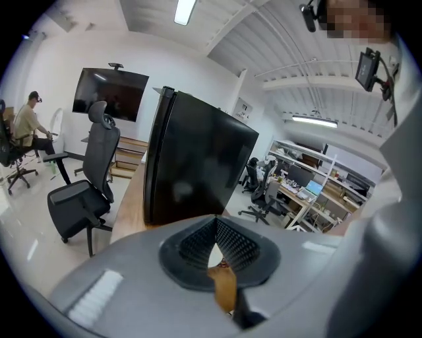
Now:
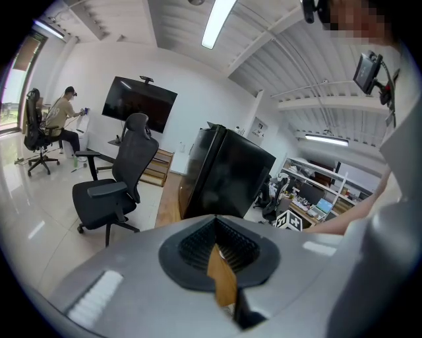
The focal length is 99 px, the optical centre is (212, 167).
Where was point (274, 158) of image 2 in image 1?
[256, 136]
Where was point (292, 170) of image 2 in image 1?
[279, 153]
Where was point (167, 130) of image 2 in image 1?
[141, 118]
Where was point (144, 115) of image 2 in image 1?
[103, 103]
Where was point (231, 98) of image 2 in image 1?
[211, 78]
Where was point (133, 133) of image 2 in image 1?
[96, 125]
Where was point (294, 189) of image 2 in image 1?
[282, 171]
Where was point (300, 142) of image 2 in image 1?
[287, 124]
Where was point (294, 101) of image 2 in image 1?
[280, 81]
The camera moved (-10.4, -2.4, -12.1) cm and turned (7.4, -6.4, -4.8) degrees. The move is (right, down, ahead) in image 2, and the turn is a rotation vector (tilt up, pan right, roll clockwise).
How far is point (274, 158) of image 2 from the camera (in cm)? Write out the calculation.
Match in image 1: (256, 136)
Lens distortion: too large to triangulate
Depth by eye ≈ 49.3 cm
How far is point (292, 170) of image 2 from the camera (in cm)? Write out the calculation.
Match in image 1: (279, 153)
Lens distortion: too large to triangulate
Depth by eye ≈ 275.5 cm
